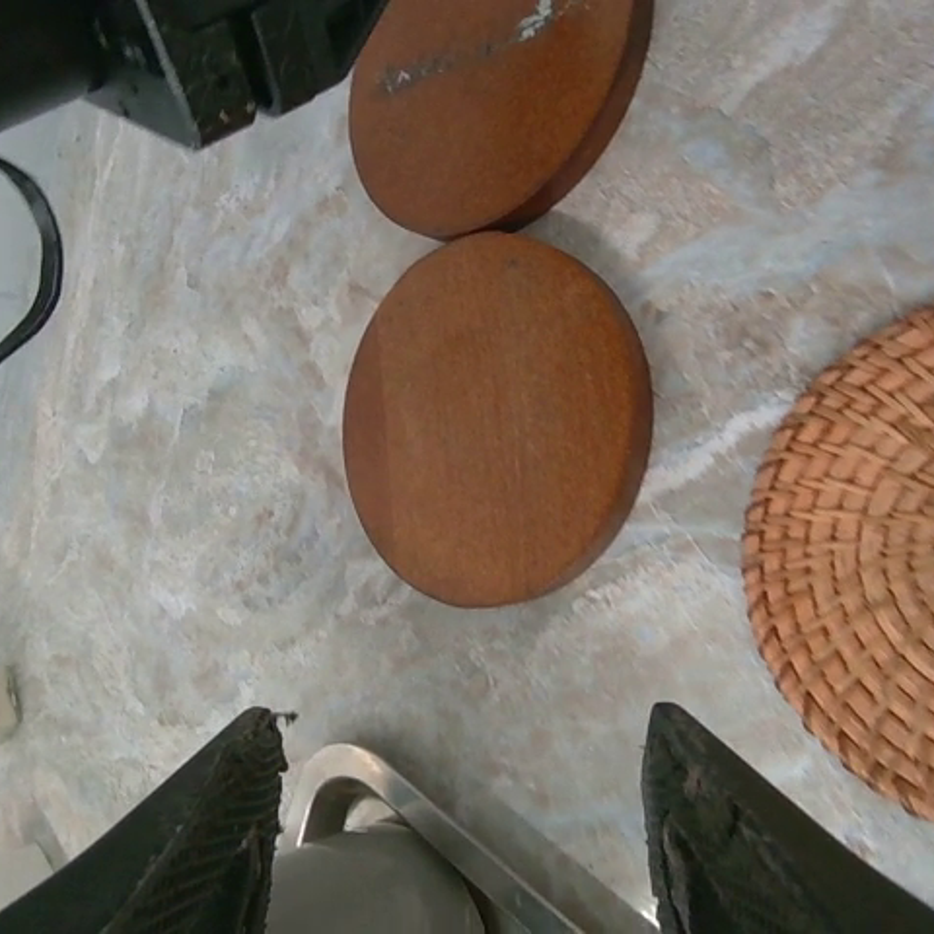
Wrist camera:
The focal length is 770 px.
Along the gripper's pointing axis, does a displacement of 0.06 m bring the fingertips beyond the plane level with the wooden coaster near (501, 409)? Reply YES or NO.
NO.
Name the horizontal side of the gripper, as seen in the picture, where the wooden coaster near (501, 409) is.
Right.
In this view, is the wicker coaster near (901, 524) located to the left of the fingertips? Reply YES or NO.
NO.
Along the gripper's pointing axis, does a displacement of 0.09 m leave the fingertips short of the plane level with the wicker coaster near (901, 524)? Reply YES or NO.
NO.
